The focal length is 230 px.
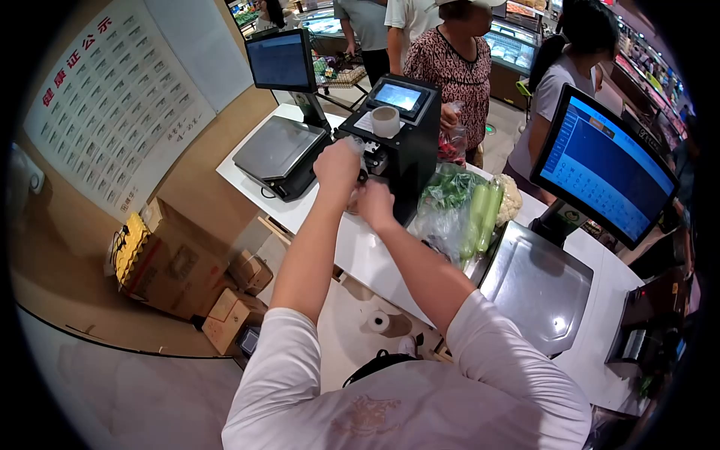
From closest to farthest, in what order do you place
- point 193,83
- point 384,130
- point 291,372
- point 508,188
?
point 291,372 < point 384,130 < point 508,188 < point 193,83

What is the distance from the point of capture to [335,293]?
5.067 feet

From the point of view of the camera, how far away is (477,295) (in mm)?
302

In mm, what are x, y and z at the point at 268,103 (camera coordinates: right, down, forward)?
(-549, -703, 1206)

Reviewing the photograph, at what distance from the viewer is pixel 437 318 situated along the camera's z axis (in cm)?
32.1

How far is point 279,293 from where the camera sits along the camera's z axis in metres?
0.330

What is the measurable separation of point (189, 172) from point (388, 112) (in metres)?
1.072

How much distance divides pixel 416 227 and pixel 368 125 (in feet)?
1.232

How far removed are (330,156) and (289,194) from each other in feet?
1.710

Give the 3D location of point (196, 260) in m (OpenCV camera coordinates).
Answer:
(-0.838, 0.214, 0.965)

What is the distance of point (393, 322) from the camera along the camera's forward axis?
4.236 feet

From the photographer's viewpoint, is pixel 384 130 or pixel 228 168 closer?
pixel 384 130

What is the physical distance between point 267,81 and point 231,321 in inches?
56.84

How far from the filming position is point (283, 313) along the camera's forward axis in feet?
1.007

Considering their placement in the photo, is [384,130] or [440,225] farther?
[440,225]

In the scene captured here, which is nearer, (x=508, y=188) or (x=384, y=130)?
(x=384, y=130)

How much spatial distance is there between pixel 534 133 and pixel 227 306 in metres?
1.737

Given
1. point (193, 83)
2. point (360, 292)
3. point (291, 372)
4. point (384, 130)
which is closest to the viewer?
point (291, 372)

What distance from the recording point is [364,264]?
735 mm

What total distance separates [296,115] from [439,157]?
0.756m

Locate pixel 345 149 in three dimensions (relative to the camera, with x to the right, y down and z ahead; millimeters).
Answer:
(-23, -125, 404)

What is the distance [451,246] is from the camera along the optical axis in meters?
0.625

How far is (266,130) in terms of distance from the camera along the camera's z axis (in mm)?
906
